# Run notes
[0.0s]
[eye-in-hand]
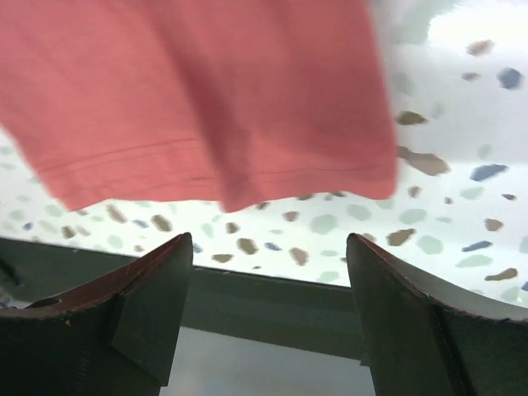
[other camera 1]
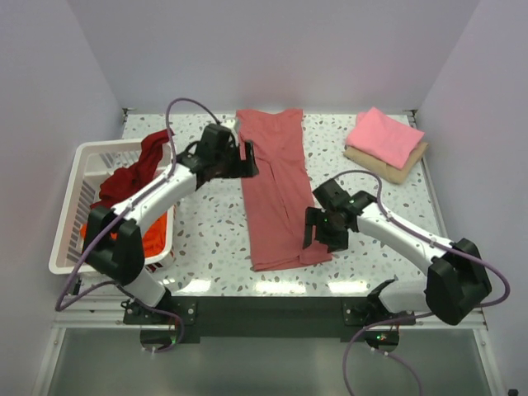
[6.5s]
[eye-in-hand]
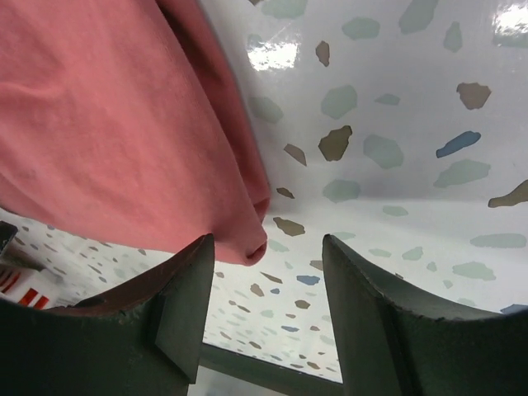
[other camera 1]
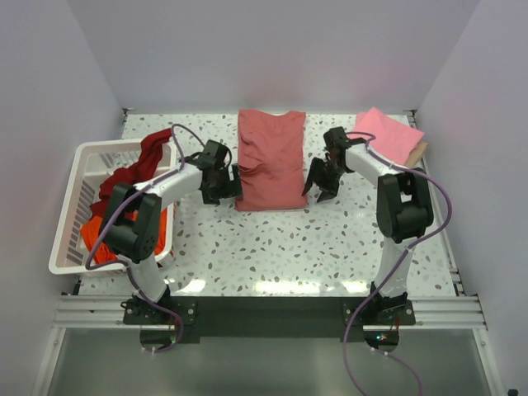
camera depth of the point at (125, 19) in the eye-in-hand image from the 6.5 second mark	109 mm
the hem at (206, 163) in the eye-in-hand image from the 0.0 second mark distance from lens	211 mm
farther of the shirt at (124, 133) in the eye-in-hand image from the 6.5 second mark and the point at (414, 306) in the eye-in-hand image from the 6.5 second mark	the shirt at (124, 133) in the eye-in-hand image from the 6.5 second mark
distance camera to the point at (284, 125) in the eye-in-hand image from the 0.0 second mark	181 mm
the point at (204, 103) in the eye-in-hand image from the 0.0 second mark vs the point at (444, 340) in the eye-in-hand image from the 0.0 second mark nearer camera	the point at (444, 340) in the eye-in-hand image from the 0.0 second mark
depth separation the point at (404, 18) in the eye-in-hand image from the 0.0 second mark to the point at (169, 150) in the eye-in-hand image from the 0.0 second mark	79 mm
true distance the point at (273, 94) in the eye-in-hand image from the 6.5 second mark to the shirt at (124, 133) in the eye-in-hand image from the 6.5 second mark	71 mm
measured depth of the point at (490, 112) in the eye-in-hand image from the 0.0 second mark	150 mm
